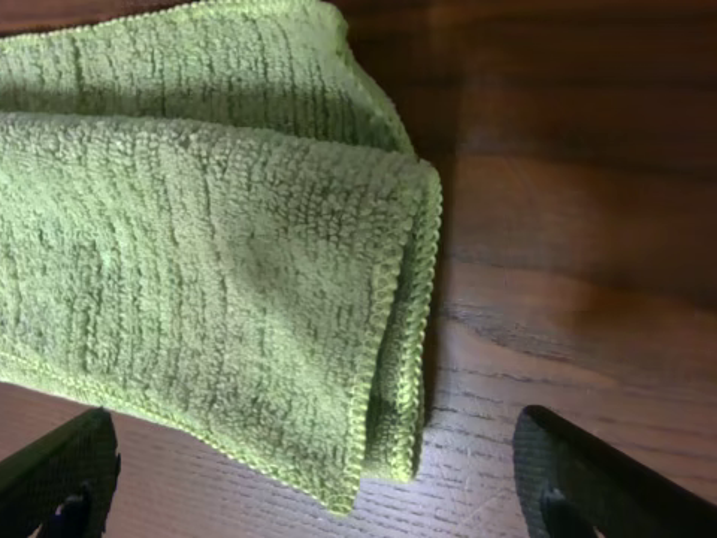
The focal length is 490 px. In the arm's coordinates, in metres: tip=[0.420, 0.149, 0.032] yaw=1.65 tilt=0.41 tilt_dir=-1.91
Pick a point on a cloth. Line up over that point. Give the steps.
Cloth: pixel (138, 193)
Going straight down, the gripper lands at: (337, 398)
Gap right in the image ≈ -0.055 m
Gap up in the image ≈ 0.043 m
Image right, in the arm's axes = (cos(yaw), sin(yaw)) = (cos(1.65), sin(1.65)) = (-0.079, 0.997)
Image up, in the arm's axes = (-sin(yaw), cos(yaw)) = (-0.997, -0.079)
Move = gap right · image right + gap up · image up = -0.055 · (-0.079, 0.997) + 0.043 · (-0.997, -0.079) = (-0.039, -0.058) m
New position = tip + move = (0.420, 0.149) + (-0.039, -0.058) = (0.381, 0.091) m
Distance to move = √((-0.039)² + (-0.058)²) = 0.070 m
Lined up before moving (within 0.02 m)? 0.070 ≥ 0.02, so no
